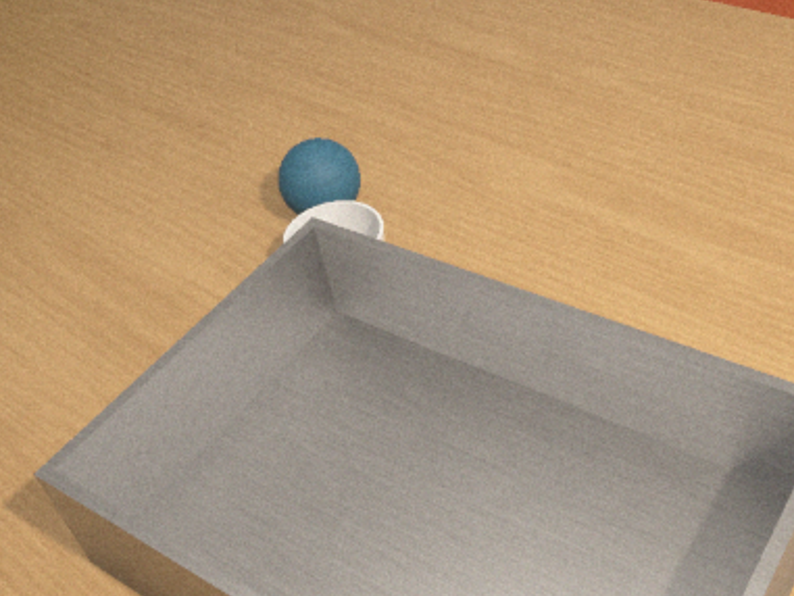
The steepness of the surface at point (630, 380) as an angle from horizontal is 90°.
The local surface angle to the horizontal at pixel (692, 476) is 0°.
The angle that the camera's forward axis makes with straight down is 48°.
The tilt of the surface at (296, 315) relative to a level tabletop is 90°.
